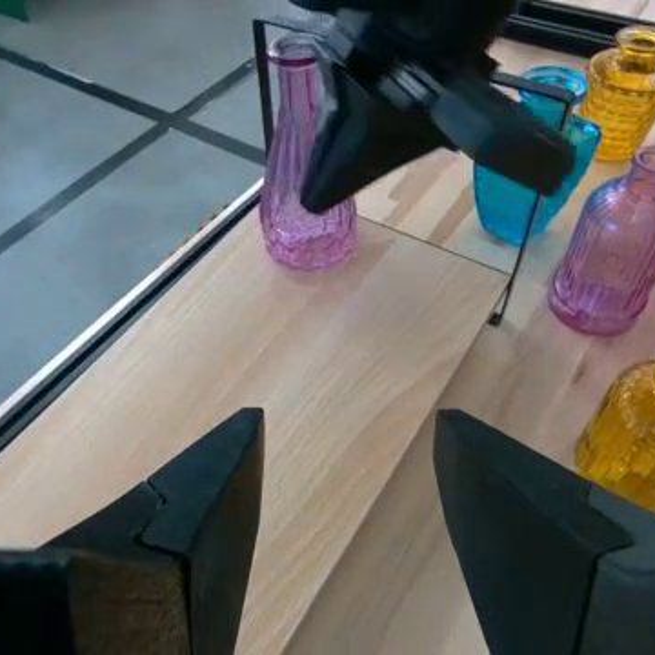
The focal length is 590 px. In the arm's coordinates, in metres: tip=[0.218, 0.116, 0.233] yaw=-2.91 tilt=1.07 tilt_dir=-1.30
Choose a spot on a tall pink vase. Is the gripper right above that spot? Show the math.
Tall pink vase: at (310, 239)
Going straight down, the gripper lands: below the picture
Error right in the picture ≈ -0.019 m
Error up in the picture ≈ 0.257 m
Picture right, in the arm's axes = (cos(yaw), sin(yaw)) = (cos(-2.91), sin(-2.91)) = (-0.973, -0.230)
Picture up, in the arm's axes = (-sin(yaw), cos(yaw)) = (0.230, -0.973)
Move = error right × picture right + error up × picture up = -0.019 × (-0.973, -0.230) + 0.257 × (0.230, -0.973) = (0.078, -0.246) m
New position = tip + move = (0.218, 0.116) + (0.078, -0.246) = (0.296, -0.130) m
Distance to move = √(0.078² + (-0.246)²) = 0.258 m
Lined up (within 0.02 m)? 0.258 ≥ 0.02, so no
